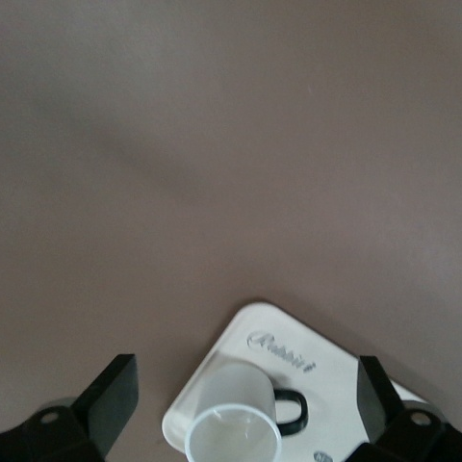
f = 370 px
Question: Find the left/right offset of the black handle relative to the tips of the gripper. (in cm)
Answer: Close to 3.1 cm to the right.

Question: How far does the arm still need to advance before the fingertips are even with the black handle (cm)?
Answer: Around 26.7 cm to go.

Question: Would a 60 cm advance of the TCP along its approach vector fall short of the cup?
Answer: Nope.

Question: Am I supposed to move up or down in my camera frame to point at the black handle?
Answer: Down in the wrist-cam view.

Question: Teleop check: in the wrist view, should I jog up or down to line up with the cup, and how far (cm)?
Answer: 20.3 cm down in the wrist view.

